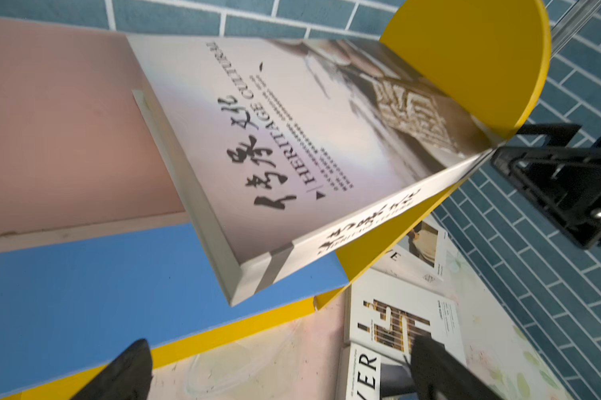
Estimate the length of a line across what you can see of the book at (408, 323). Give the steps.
Physical span ≈ 28.2 cm
Edges: (348, 300), (463, 345)
Apparent span = √((463 − 348)² + (345 − 300)²) = 123 px
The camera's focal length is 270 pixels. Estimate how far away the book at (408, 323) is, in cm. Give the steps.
Distance = focal length × physical span ÷ apparent span = 270 × 28.2 ÷ 123 = 61.9 cm
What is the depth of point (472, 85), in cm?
26.4
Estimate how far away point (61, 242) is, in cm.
14.0
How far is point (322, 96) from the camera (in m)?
0.208
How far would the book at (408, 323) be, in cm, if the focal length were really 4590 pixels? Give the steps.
Distance = focal length × physical span ÷ apparent span = 4590 × 28.2 ÷ 123 = 1052.3 cm
